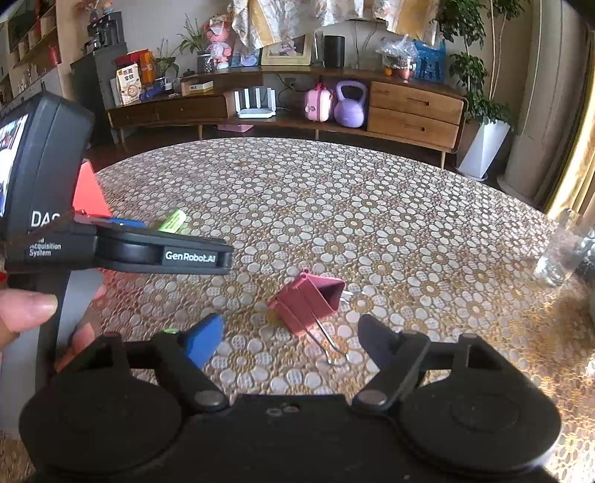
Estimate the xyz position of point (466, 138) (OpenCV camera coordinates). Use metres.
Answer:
(0.948, -0.626, 1.200)

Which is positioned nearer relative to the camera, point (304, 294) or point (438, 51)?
point (304, 294)

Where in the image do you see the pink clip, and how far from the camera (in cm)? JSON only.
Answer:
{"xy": [308, 301], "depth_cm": 17.1}

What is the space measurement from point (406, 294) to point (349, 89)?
1.440 metres

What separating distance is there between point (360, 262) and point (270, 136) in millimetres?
1665

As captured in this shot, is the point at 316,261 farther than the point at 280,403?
Yes

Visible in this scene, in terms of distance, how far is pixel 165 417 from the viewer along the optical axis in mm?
47

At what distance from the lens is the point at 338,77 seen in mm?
1227

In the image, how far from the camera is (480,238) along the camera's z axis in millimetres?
272

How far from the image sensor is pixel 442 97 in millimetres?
1088

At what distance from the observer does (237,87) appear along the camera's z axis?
1517 mm

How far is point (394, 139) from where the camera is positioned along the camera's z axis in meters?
1.340

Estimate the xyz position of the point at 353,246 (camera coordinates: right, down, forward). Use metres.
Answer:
(0.060, -0.007, 0.266)

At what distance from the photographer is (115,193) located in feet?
1.190

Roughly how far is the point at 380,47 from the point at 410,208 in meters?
1.377

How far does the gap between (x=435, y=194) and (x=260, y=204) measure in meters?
0.233

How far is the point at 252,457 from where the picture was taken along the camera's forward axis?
41 mm

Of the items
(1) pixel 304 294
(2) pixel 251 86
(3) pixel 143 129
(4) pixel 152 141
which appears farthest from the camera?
(3) pixel 143 129
